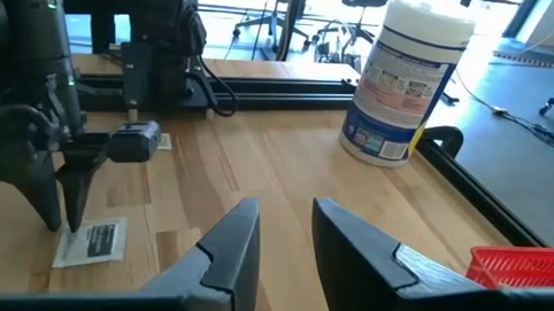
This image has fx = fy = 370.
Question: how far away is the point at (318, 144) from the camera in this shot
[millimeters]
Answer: 551 millimeters

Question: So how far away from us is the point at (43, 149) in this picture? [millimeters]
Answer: 249 millimeters

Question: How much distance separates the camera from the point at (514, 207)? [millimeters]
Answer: 2031 millimeters

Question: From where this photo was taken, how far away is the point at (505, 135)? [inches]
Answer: 106.9 inches

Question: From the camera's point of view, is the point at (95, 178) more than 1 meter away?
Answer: no

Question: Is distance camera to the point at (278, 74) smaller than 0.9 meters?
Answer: yes

